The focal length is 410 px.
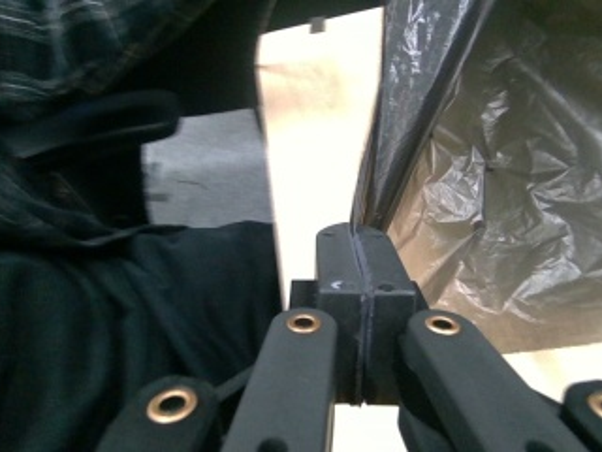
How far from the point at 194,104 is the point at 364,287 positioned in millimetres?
1380

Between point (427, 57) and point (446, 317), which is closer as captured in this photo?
point (446, 317)

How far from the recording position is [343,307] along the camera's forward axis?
0.261ft

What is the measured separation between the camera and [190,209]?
4.400ft

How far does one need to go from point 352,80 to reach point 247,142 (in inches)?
45.65

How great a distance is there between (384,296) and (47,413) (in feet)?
0.873

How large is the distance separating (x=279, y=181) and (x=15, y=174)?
0.207 metres

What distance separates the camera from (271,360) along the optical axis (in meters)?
0.063

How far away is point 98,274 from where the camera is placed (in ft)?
1.207

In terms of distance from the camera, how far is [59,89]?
1.078 ft

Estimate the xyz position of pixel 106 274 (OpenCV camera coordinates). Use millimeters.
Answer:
(-175, 43, 371)

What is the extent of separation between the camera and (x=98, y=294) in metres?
0.339

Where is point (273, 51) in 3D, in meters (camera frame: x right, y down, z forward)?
(-0.033, -0.215, 0.503)

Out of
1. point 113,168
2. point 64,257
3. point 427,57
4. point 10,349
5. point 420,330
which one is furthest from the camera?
point 113,168

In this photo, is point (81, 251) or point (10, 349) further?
point (81, 251)

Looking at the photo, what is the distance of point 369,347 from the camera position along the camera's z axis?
0.263 ft

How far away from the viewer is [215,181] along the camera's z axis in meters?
1.418

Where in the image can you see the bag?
(569, 170)
